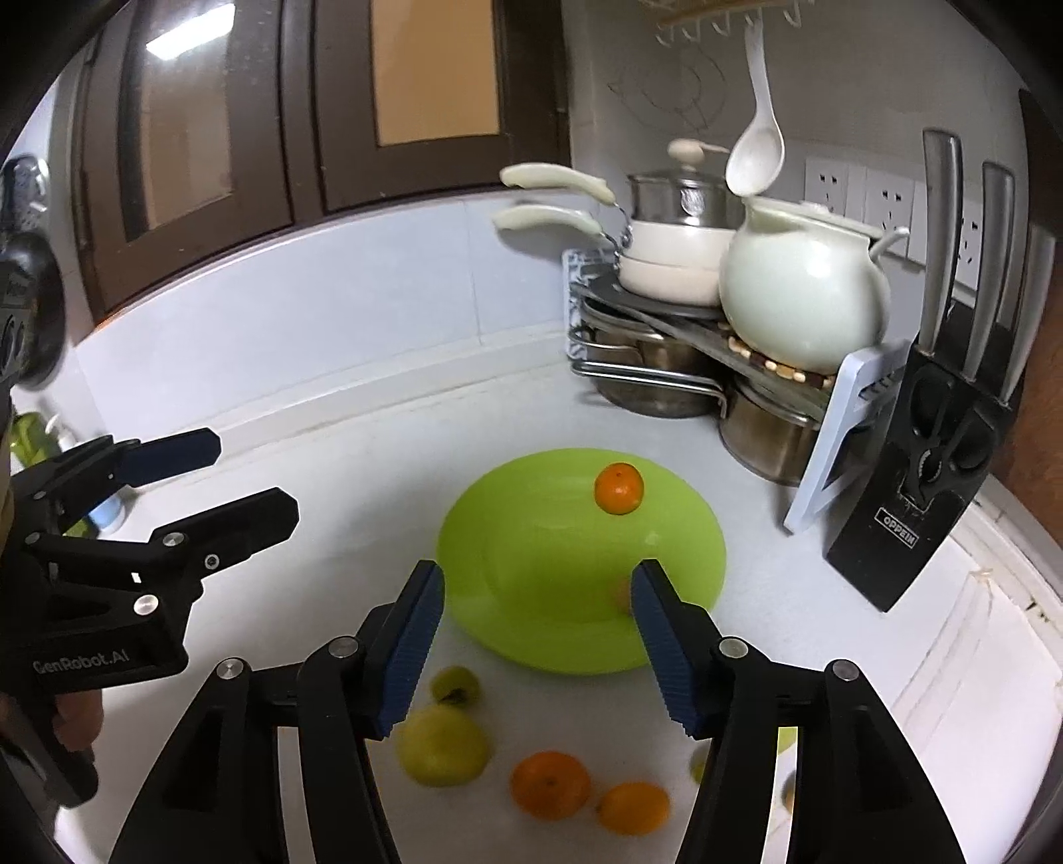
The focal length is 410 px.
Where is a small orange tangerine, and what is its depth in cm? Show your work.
Location: (618, 489)
Edge pixels: (619, 462), (619, 515)
Span in the image = 515 - 462 = 53 px
Actual span ≈ 4.4 cm
Depth = focal length * actual span / span in the image = 410 * 4.4 / 53 = 34.0 cm
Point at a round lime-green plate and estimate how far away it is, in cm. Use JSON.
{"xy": [532, 639], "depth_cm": 24.2}
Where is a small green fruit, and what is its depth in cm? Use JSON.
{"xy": [456, 685], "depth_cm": 20.7}
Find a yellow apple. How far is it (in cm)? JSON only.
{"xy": [442, 745], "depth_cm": 16.2}
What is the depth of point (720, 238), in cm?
34.2
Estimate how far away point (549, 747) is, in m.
0.195
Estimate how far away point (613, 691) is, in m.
0.222
